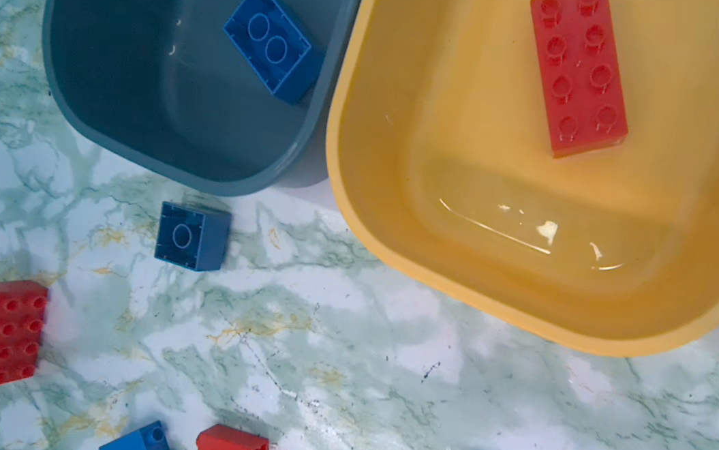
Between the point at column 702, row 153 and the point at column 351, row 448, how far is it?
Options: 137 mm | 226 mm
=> 226 mm
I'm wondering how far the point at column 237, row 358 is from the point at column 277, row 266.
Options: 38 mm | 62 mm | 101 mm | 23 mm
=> 62 mm
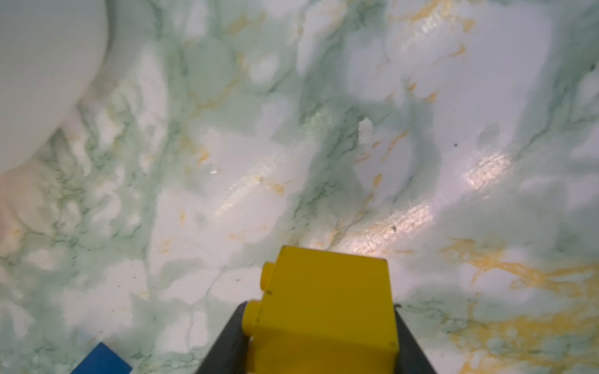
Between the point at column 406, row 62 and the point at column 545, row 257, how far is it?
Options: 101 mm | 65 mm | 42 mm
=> 101 mm
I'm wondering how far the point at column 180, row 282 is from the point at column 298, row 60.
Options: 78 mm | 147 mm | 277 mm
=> 147 mm
